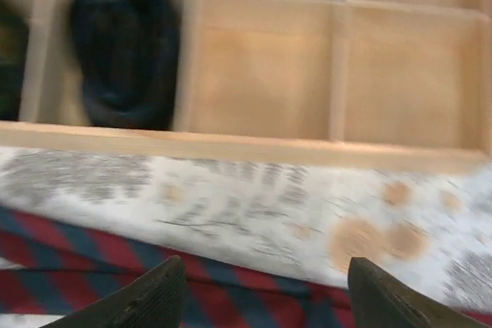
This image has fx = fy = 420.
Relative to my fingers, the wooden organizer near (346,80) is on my right.
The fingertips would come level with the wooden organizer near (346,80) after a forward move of twenty-two centimetres.
